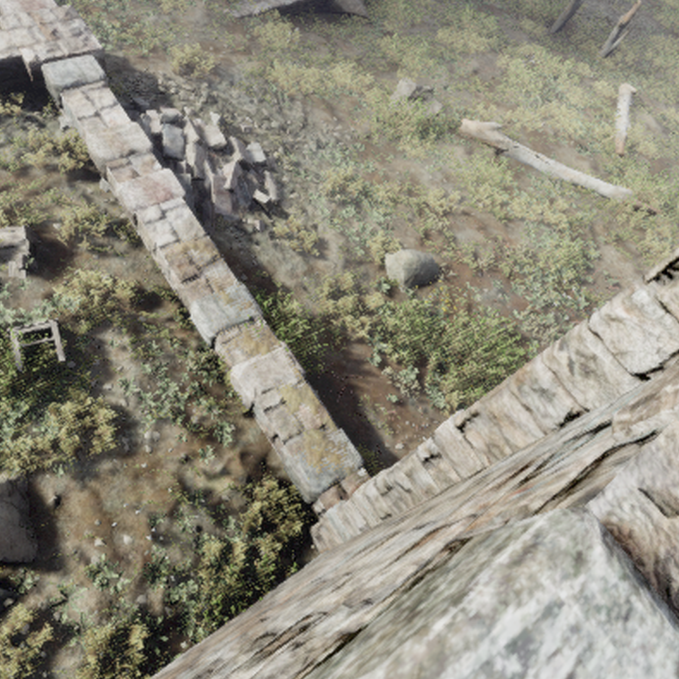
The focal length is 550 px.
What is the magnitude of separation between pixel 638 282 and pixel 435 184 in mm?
10596

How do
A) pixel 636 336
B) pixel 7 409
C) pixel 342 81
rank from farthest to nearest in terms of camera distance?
pixel 342 81
pixel 7 409
pixel 636 336

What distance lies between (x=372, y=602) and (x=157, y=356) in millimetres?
6596

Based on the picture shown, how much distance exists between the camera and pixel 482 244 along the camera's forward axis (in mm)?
11442

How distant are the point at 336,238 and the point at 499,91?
24.3ft

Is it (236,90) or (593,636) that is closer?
(593,636)

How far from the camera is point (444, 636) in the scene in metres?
0.88

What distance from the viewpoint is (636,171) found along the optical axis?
44.4 feet

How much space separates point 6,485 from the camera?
616 cm

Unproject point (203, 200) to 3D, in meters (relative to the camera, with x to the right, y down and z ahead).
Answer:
(-2.40, -2.46, 9.46)

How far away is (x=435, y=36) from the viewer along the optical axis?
15.3 meters

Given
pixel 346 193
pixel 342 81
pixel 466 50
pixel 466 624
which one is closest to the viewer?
pixel 466 624

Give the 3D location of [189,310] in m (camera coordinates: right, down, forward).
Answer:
(-2.26, -0.45, 8.14)

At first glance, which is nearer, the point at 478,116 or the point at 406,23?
the point at 478,116

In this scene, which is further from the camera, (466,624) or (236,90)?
(236,90)

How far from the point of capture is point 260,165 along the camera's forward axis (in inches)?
421

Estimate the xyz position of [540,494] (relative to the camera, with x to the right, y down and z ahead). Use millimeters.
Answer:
(581, 446, 1647)

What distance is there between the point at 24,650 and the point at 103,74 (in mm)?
8507

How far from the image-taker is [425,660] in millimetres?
850

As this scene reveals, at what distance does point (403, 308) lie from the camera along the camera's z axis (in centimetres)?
961

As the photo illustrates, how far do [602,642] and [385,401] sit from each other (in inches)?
319

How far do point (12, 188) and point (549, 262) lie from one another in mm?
9928

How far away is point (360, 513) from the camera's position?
5.47 m
